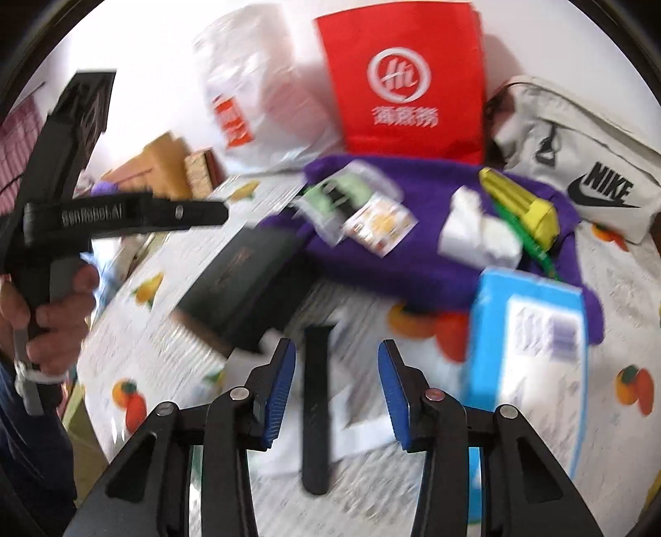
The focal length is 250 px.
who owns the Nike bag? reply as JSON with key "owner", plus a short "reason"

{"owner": null, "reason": "can't tell ownership from a photo"}

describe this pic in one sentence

A wrist or gripper camera looks down at a cluttered table with a purple cloth, a red paper bag, a Nike bag and boxes, while a hand holds a black device on the left.

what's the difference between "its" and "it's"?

"Its" is possessive, while "it's" is short for "it is" or "it has".

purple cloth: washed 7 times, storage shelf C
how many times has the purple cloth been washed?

7 times

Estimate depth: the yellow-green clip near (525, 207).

18.1 cm

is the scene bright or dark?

bright, well lit

